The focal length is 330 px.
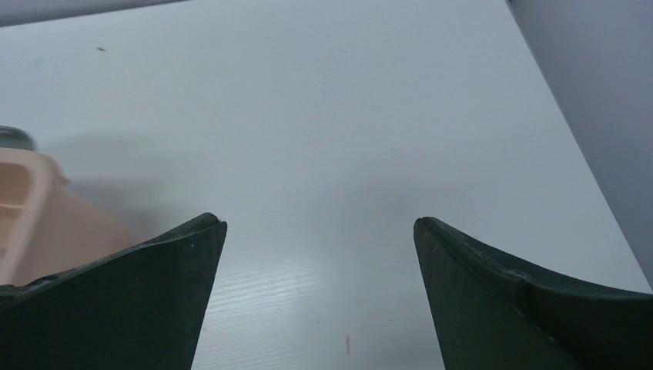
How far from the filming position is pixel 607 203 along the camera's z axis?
1.151 feet

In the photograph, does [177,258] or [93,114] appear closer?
[177,258]

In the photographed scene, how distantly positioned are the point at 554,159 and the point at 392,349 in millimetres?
275

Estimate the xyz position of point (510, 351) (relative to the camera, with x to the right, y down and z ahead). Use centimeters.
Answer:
(4.3, 3.8, 7.5)

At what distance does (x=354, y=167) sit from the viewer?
375mm

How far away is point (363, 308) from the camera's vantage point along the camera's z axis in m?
0.318

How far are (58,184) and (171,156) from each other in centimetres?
15.6

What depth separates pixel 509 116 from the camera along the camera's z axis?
395mm

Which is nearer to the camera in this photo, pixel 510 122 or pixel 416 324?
pixel 416 324

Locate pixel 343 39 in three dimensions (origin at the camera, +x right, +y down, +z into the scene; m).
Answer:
(0.026, -0.194, 0.448)

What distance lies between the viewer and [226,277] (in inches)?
13.11

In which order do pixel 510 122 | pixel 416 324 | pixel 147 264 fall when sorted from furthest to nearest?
pixel 510 122 > pixel 416 324 > pixel 147 264

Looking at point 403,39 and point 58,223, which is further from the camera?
point 403,39

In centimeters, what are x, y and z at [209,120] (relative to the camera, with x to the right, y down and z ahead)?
(-13.9, -7.7, 40.5)

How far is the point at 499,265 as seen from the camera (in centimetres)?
8.8

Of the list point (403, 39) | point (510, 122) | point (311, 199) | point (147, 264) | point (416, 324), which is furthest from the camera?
point (403, 39)

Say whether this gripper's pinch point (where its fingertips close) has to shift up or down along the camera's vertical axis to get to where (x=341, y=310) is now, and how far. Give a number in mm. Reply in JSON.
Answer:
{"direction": "down", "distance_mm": 103}

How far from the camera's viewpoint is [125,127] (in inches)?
15.90

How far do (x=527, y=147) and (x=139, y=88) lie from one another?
481 mm

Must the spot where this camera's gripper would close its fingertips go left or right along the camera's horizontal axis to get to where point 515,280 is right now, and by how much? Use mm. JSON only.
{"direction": "right", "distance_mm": 47}

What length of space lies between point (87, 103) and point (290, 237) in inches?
12.57

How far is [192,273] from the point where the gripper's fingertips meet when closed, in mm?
56

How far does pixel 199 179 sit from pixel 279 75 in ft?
0.544

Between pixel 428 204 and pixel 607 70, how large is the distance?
238mm

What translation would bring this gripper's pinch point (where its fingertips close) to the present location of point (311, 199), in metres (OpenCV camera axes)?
(-0.011, -0.001, 0.213)

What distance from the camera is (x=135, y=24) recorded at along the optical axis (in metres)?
0.470

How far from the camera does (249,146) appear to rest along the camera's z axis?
1.276ft
